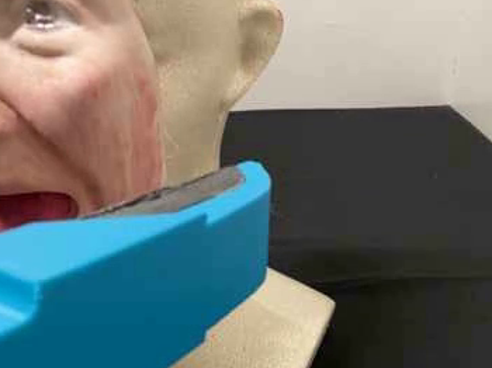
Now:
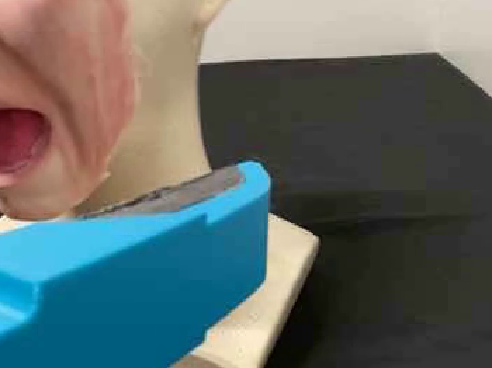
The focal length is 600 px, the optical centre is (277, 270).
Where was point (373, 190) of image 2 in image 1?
[387, 247]
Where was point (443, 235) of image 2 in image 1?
[459, 296]
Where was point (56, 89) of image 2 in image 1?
[86, 173]
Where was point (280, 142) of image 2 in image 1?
[294, 195]
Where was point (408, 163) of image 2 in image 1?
[422, 219]
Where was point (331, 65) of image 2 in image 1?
[343, 116]
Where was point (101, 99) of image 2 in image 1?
[129, 181]
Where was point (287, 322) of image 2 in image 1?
out of view
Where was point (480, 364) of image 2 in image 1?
out of view
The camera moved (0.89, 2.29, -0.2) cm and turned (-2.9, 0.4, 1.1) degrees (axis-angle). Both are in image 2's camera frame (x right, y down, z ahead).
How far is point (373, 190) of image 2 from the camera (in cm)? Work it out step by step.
Same point in image 1: (387, 247)
Lens distortion: small
Corrected for the turn = (387, 247) rotated by (2.9, -0.4, -1.1) degrees = (382, 214)
Shift in y = 214 - 190 = 24 px
Pixels from centre = 214 - 270 = -56 px
Depth = (focal length * move down - pixels from centre * move ahead) / shift = (600 * 2.29 - (-56) * (-0.2)) / 24 = (1374 - 11.2) / 24 = 1362.8 / 24 = 56.8 cm
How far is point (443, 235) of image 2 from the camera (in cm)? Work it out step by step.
Same point in image 1: (459, 296)
Lens distortion: small
Corrected for the turn = (459, 296) rotated by (2.9, -0.4, -1.1) degrees = (454, 262)
Shift in y = 262 - 235 = 27 px
Pixels from centre = 262 - 270 = -8 px
Depth = (focal length * move down - pixels from centre * move ahead) / shift = (600 * 2.29 - (-8) * (-0.2)) / 27 = (1374 - 1.6) / 27 = 1372.4 / 27 = 50.8 cm
